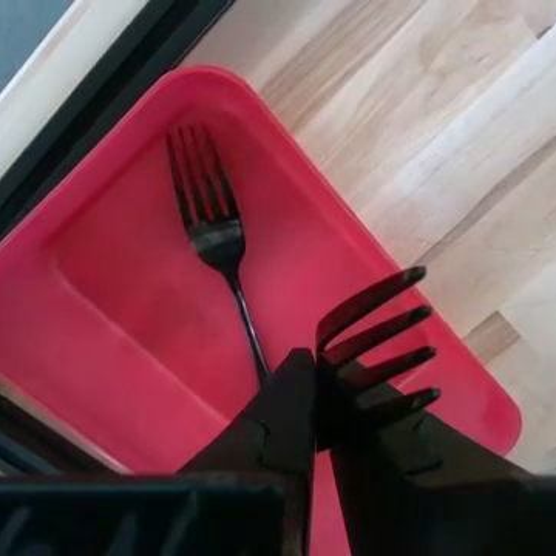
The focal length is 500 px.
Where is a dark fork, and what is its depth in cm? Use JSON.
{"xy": [210, 215], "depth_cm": 21.2}
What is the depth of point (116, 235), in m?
0.220
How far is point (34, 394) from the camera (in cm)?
17.7
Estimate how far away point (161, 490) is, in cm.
3.4
